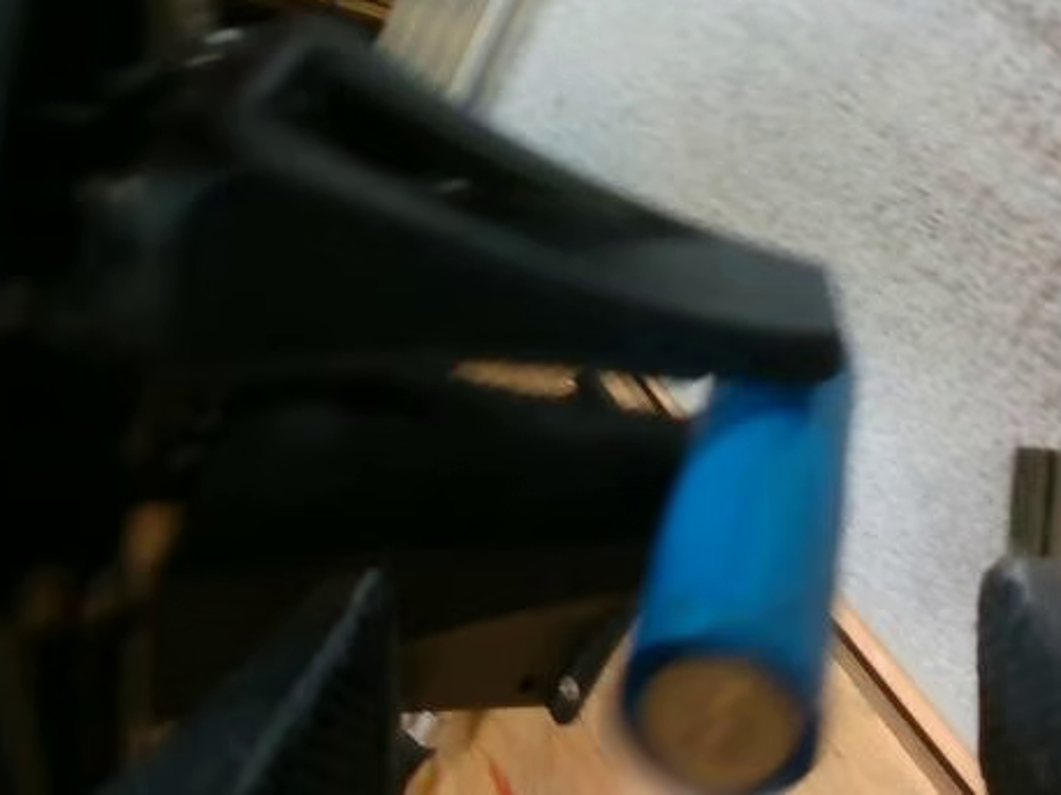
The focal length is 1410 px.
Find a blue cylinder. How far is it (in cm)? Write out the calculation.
Pixel: (721, 696)
Edges: (652, 567), (831, 589)
Apparent size = √((831 − 652)² + (589 − 567)²) = 180 px
Actual size ≈ 1.6 cm
Distance from the camera = focal length × actual size ÷ apparent size = 1410 × 1.6 ÷ 180 = 12.5 cm
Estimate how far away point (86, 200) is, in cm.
14.5
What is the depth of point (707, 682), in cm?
11.6
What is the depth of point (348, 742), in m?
0.097
